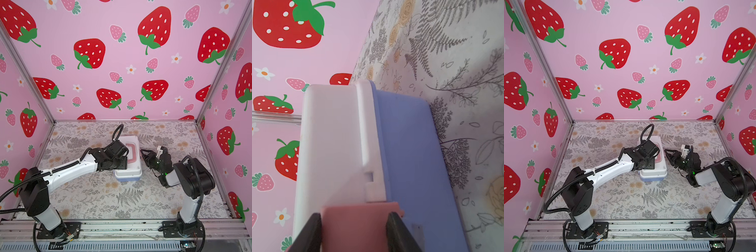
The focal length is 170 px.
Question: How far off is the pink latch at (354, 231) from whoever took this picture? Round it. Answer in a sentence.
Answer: That's 4 in.

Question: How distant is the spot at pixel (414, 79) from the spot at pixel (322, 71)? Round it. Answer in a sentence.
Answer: It comes to 17 in.

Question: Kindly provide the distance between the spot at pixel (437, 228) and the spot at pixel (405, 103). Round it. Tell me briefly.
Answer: Roughly 4 in.

